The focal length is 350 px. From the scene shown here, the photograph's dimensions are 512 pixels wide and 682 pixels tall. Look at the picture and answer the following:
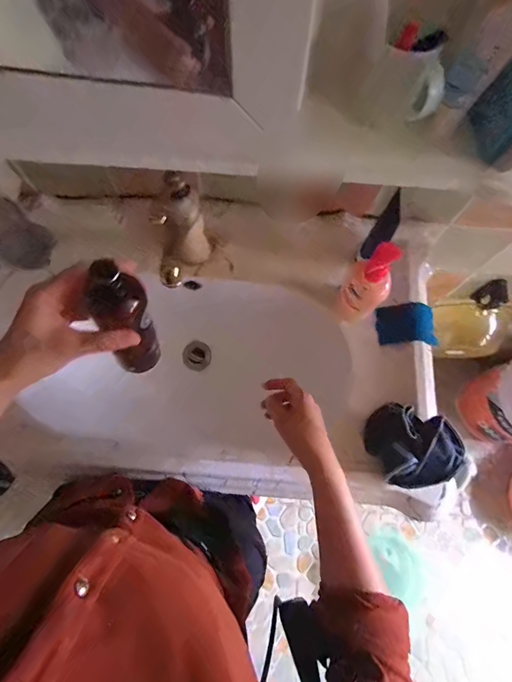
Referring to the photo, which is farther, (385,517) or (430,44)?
(385,517)

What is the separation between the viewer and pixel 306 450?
1.335 ft

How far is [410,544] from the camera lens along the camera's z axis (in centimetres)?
120.4

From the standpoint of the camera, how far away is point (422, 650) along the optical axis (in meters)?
1.145

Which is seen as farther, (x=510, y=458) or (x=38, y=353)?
(x=510, y=458)

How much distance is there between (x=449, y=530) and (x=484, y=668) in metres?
0.419

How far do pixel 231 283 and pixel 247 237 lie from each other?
0.684 ft

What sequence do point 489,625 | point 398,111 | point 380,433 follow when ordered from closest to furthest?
point 398,111, point 380,433, point 489,625

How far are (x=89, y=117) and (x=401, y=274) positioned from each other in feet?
1.720

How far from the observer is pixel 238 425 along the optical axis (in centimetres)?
87.4

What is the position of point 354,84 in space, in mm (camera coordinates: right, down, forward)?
(94, -247, 332)

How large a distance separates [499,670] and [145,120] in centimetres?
180.7

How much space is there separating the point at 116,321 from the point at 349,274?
1.537 ft

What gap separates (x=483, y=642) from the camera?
3.785 ft

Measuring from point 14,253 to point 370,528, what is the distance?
4.322 ft

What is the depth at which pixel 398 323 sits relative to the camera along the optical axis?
1.950ft

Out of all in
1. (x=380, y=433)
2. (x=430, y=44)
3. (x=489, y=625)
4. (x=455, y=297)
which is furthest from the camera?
(x=489, y=625)

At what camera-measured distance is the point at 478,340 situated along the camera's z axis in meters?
0.890

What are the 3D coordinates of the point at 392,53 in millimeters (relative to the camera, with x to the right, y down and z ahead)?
(121, -256, 307)

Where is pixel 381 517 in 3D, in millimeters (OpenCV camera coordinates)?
(449, 630, 1232)

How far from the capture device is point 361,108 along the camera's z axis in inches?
13.47

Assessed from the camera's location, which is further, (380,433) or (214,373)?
(214,373)

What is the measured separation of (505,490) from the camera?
4.143 feet
